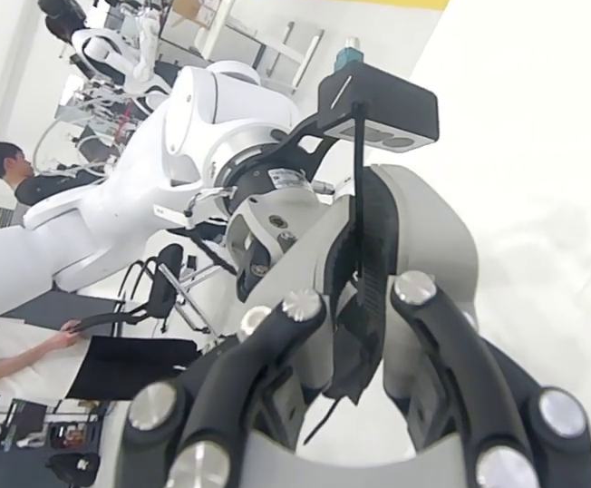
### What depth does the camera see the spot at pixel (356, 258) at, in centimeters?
Roughly 12.2 centimeters.

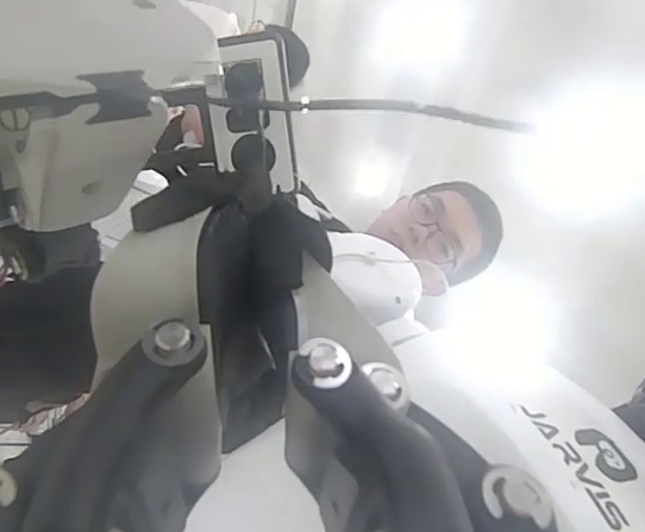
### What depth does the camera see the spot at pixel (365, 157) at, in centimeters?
Roughly 516.6 centimeters.

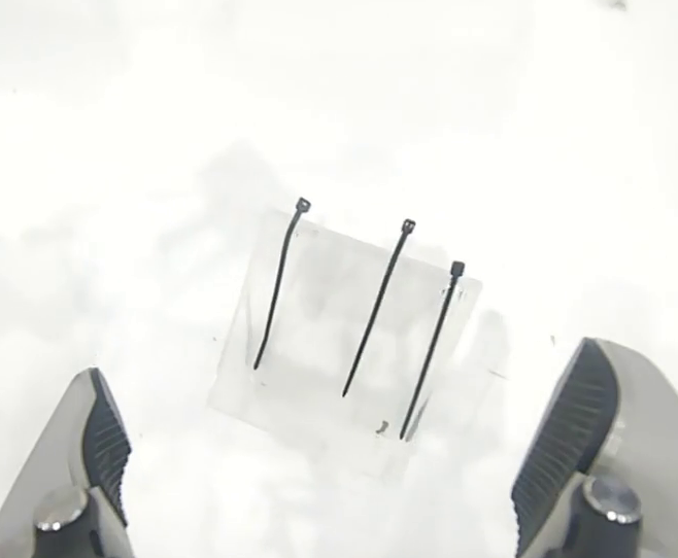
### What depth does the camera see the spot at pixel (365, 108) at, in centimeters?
Roughly 22.6 centimeters.

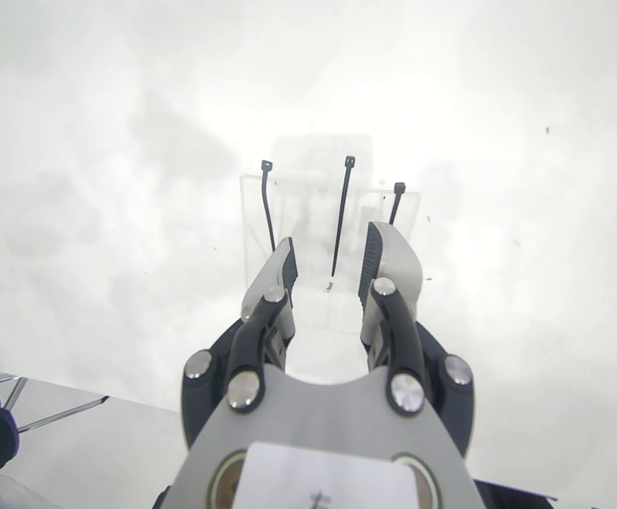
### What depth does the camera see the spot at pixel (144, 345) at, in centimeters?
Roughly 22.9 centimeters.

